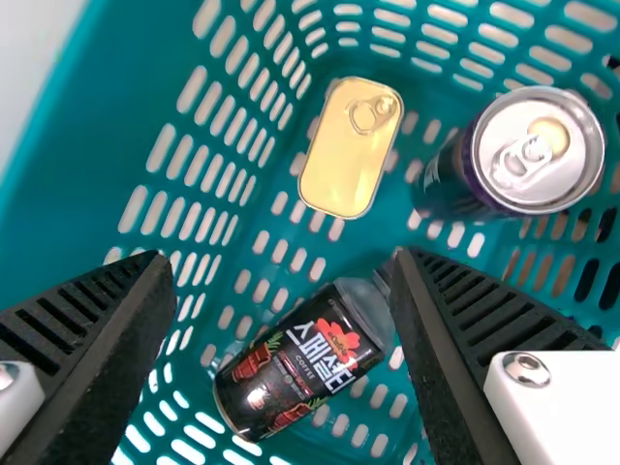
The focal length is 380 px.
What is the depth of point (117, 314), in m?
0.087
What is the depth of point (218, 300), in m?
0.330
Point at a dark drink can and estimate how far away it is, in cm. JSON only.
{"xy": [537, 150], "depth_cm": 16.3}
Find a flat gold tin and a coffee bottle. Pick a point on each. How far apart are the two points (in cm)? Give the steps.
Flat gold tin: pixel (351, 148), depth: about 27.2 cm
Coffee bottle: pixel (300, 362), depth: about 25.2 cm
Offset in the image plane: about 15.1 cm
Depth offset = 27.2 - 25.2 = 2.0 cm
Total distance = sqrt(offset in the image plane^2 + depth offset^2) = sqrt(15.1^2 + 2.0^2) = 15.2 cm
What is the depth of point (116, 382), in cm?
8.1
